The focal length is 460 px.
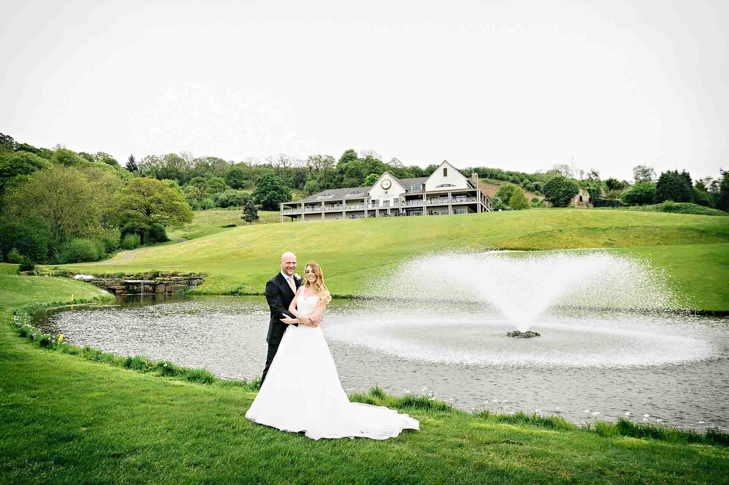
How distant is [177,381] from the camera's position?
11.7 meters

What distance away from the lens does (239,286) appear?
4231 centimetres

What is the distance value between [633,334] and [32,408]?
21.3m

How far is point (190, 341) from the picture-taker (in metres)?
19.3

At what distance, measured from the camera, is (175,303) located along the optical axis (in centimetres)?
3462

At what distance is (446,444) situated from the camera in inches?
297

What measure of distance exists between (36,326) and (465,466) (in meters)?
23.1

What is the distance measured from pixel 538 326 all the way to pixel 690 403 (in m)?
11.8

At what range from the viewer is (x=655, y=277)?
109ft

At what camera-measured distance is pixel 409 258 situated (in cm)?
4938

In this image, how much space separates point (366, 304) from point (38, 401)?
2399cm

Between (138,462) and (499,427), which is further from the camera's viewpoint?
(499,427)

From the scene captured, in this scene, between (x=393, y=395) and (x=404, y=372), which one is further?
(x=404, y=372)

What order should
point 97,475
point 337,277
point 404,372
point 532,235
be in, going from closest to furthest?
point 97,475, point 404,372, point 337,277, point 532,235

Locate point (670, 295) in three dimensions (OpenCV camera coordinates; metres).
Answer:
(19.41, 3.36, 29.31)

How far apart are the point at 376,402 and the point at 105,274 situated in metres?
46.1

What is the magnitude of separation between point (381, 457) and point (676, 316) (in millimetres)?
24630

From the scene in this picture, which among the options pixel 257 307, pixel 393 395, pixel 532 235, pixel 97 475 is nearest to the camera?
pixel 97 475

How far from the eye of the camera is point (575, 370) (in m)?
14.0

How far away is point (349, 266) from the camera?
47.6 meters

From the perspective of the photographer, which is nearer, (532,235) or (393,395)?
(393,395)

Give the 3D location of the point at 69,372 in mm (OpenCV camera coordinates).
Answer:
(-7340, 3243, 11500)

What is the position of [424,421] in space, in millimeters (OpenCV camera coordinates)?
(1146, 3437, 8859)
